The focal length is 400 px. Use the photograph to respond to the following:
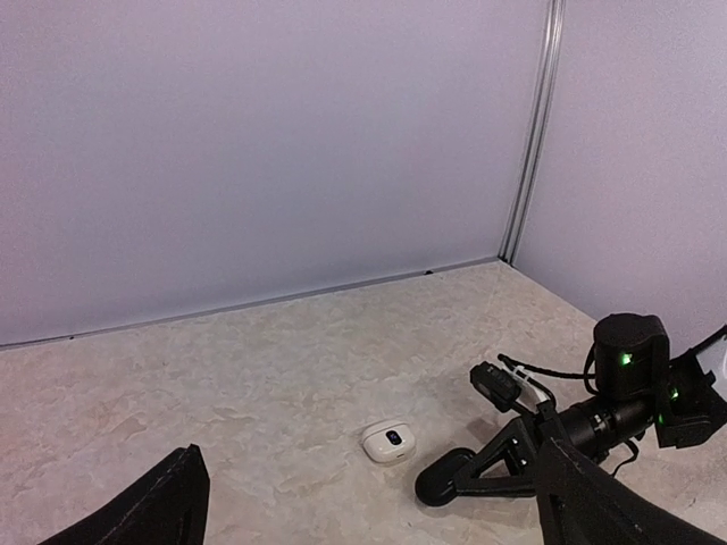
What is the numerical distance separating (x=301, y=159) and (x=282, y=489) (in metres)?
0.452

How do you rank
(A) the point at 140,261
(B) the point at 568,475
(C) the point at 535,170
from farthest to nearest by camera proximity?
1. (C) the point at 535,170
2. (A) the point at 140,261
3. (B) the point at 568,475

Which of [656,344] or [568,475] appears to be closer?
[568,475]

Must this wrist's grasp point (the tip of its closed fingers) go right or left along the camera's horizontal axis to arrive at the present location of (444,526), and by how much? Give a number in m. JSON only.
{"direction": "right", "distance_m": 0.073}

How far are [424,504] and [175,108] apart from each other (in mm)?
549

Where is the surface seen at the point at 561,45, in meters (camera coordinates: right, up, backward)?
(0.431, 0.497, -0.708)

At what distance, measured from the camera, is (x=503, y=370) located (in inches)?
14.76

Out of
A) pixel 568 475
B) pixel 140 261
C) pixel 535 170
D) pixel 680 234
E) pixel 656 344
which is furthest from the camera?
pixel 535 170

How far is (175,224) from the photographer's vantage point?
52.9cm

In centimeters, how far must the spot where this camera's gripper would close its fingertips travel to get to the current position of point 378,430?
31.8

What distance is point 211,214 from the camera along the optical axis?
1.810 feet

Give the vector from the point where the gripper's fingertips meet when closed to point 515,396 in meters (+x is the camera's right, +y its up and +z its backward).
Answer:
(0.146, -0.071, -0.268)

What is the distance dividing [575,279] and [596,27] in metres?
0.551

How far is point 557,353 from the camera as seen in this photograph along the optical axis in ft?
1.912

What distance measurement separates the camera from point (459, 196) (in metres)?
0.789

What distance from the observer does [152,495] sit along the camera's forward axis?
71 mm

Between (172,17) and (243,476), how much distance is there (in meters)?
0.541

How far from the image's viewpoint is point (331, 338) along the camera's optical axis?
0.561m

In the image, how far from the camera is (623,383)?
0.950ft

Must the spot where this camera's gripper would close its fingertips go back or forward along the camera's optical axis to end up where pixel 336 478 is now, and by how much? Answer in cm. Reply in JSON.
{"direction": "forward", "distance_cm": 26.4}

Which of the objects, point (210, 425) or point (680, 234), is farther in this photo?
point (680, 234)

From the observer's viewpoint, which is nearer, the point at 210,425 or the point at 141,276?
the point at 210,425

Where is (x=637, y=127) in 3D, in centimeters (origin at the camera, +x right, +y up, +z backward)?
(52.2, 27.8, -60.9)

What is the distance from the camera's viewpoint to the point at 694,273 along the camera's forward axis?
21.90 inches

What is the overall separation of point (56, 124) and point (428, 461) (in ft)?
1.974

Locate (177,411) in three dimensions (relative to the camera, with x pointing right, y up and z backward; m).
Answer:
(-0.211, -0.157, -0.401)

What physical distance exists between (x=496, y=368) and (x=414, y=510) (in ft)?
0.529
